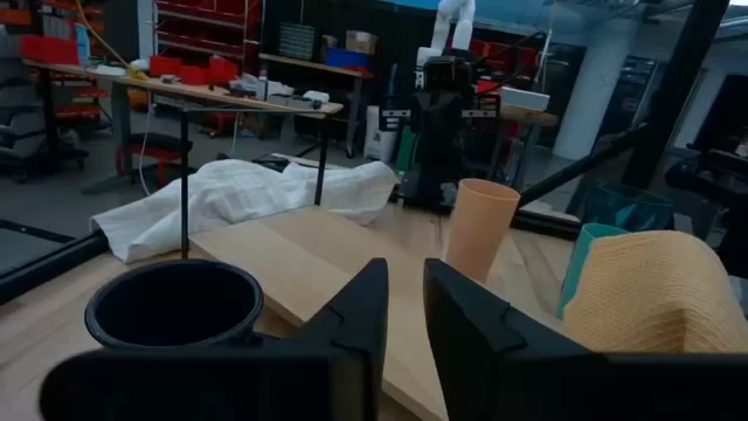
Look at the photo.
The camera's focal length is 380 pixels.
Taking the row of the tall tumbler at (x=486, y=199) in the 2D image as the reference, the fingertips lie below it.
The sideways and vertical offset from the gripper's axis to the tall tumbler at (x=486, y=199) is 12.1 cm to the right and 8.3 cm down.
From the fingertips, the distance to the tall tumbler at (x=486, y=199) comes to 36.7 cm.
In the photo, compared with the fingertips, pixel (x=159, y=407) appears lower.
